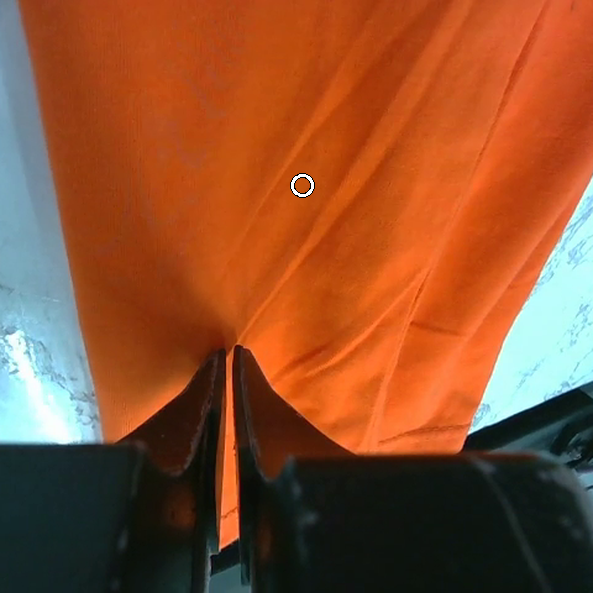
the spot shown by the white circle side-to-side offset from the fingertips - right 2.1 centimeters
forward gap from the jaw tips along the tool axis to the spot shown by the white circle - 2.8 centimeters
